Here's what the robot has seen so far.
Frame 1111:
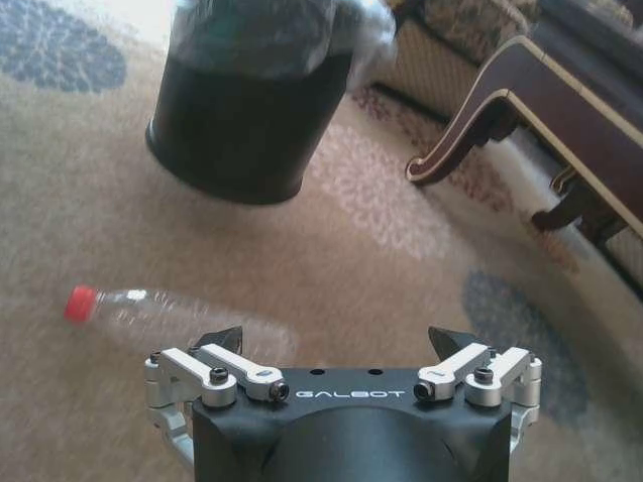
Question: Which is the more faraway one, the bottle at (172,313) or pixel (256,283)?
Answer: pixel (256,283)

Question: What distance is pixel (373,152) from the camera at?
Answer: 108.4 centimeters

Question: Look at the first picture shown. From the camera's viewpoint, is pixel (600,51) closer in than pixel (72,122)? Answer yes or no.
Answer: no

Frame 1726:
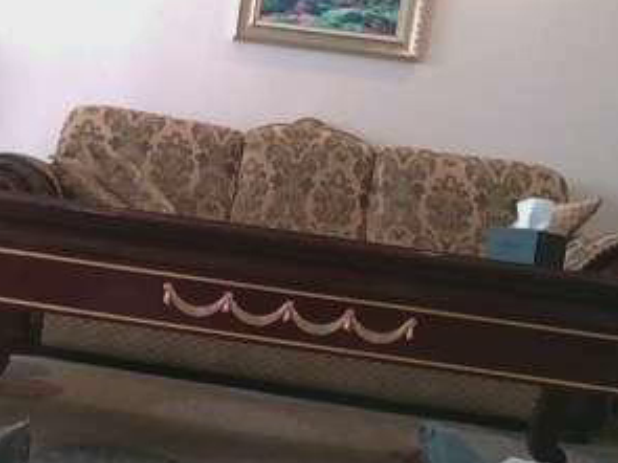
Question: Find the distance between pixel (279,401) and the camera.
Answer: 259.2 centimeters

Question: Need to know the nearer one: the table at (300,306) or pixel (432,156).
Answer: the table at (300,306)

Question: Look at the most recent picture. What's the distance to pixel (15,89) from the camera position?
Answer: 358.5 centimeters

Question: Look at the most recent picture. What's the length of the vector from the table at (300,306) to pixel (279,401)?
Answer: 117.4 centimeters

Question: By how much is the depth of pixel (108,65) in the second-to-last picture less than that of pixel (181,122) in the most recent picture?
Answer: 268.2 centimeters

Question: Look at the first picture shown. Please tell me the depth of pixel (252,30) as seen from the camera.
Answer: 37.9 centimeters

